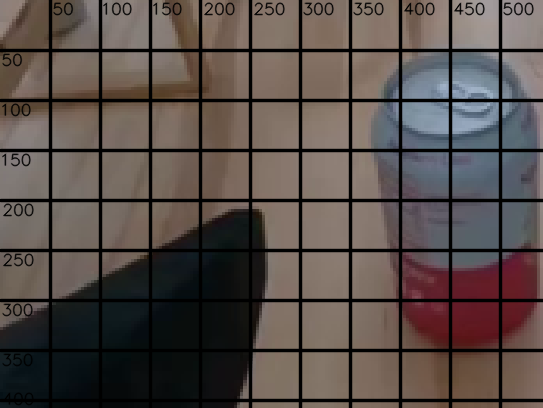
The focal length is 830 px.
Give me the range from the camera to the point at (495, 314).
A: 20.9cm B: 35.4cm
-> B: 35.4cm
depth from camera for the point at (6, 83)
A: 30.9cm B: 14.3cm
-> A: 30.9cm
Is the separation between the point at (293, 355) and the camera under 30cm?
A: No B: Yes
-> A: No
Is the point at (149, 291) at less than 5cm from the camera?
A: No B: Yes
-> A: No
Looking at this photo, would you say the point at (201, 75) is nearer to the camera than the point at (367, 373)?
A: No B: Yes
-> A: No
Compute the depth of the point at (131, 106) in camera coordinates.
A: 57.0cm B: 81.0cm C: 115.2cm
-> A: 57.0cm
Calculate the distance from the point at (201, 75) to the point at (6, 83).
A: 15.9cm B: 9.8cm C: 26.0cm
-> C: 26.0cm
